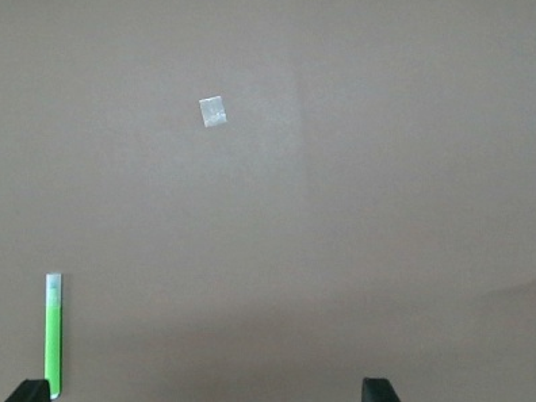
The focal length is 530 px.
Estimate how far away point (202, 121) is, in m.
0.57
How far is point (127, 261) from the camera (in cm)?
56.7
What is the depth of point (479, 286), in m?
0.57
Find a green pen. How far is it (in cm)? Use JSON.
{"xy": [54, 279], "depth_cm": 56.4}
